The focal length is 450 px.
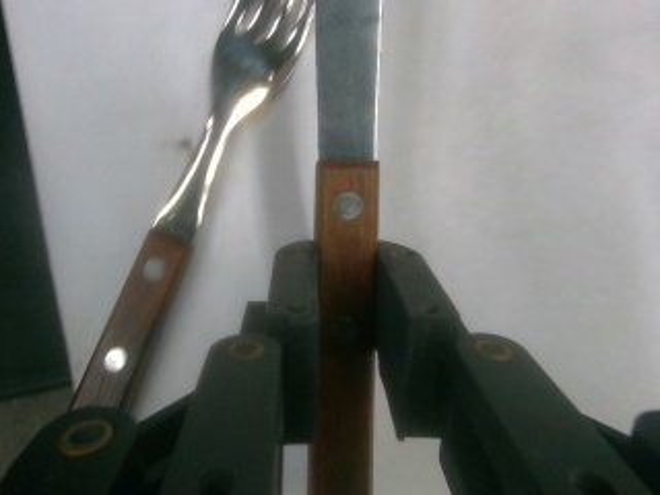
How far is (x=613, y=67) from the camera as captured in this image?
154 millimetres

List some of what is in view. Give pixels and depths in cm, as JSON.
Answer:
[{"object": "fork", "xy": [209, 174], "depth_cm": 13.5}]

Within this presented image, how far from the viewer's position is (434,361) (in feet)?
0.23

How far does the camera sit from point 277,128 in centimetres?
13.8

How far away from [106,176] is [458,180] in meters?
0.11

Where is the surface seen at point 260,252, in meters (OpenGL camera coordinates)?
(-0.021, -0.002, -0.137)

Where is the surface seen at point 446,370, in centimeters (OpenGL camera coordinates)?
(1.8, -1.9, -7.0)

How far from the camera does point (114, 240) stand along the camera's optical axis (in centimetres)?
13.1

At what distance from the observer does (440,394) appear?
7.1 cm

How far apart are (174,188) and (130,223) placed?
17 millimetres

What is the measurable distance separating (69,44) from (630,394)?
0.687 feet

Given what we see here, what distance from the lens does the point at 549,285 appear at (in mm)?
149

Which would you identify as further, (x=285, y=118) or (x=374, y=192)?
(x=285, y=118)

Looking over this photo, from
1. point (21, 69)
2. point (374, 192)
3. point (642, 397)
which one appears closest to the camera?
point (374, 192)

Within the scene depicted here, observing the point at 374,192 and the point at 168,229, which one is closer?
the point at 374,192

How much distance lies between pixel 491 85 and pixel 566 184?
0.04 metres

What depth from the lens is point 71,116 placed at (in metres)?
0.13

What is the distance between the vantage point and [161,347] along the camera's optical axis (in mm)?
132
